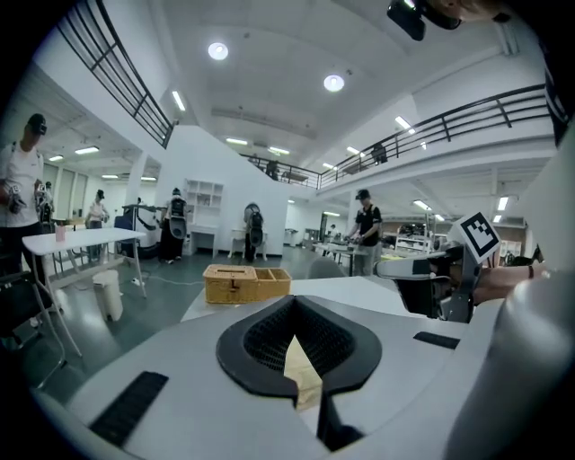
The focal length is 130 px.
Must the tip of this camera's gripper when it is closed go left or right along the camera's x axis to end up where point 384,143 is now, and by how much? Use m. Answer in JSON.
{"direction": "right", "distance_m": 2.844}

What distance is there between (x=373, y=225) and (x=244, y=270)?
2359 mm

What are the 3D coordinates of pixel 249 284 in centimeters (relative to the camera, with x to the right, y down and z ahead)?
(-14.4, 18.8, 42.8)

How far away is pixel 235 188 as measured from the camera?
3.568 m

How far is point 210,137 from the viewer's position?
10.454ft

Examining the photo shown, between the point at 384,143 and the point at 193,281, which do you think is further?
the point at 384,143

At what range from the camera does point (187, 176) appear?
9.984 feet

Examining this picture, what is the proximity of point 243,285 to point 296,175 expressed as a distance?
6105 mm

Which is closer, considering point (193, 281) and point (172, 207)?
point (193, 281)

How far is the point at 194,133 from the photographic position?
9.863ft

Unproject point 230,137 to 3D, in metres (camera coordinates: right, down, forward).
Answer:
(-3.636, -5.427, 6.745)

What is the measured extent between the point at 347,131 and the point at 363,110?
1.073m

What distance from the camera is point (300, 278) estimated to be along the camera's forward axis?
8.889 feet

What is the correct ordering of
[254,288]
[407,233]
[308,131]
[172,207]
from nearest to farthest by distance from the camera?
[254,288], [172,207], [407,233], [308,131]

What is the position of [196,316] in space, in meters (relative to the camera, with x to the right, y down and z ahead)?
(-0.275, 0.254, 0.302)

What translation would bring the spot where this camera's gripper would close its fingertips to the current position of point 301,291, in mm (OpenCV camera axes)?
(35, 233, 474)

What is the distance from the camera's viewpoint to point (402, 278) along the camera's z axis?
155 mm

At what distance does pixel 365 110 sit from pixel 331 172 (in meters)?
2.814

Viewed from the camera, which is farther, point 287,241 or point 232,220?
point 287,241

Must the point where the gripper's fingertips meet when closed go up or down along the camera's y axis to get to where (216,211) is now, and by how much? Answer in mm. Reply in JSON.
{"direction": "up", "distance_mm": 510}

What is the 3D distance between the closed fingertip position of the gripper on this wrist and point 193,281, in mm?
2381

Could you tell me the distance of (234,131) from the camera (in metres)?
6.340

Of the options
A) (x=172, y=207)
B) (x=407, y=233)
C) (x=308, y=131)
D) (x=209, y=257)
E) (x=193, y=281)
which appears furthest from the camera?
(x=308, y=131)

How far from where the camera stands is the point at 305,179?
611.9 centimetres

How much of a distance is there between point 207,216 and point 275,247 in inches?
84.32

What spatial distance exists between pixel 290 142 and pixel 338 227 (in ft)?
18.512

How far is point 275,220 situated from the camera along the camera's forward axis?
4076 millimetres
